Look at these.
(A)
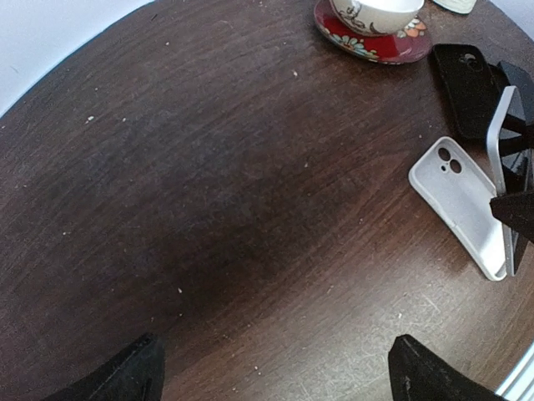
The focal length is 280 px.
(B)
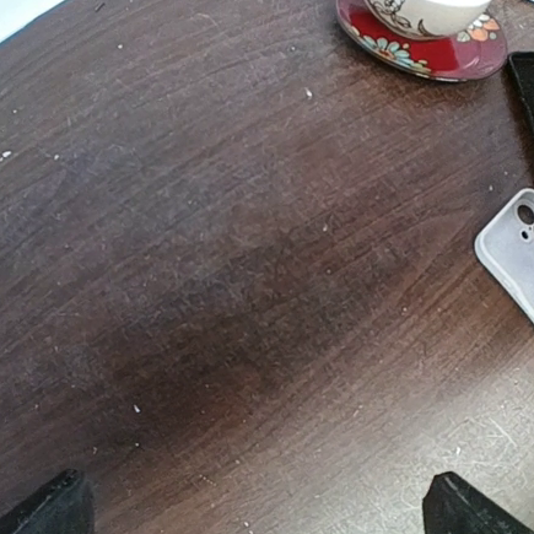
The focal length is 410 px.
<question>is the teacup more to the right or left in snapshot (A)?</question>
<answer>right</answer>
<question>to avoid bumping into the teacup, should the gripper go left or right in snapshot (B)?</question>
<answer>left</answer>
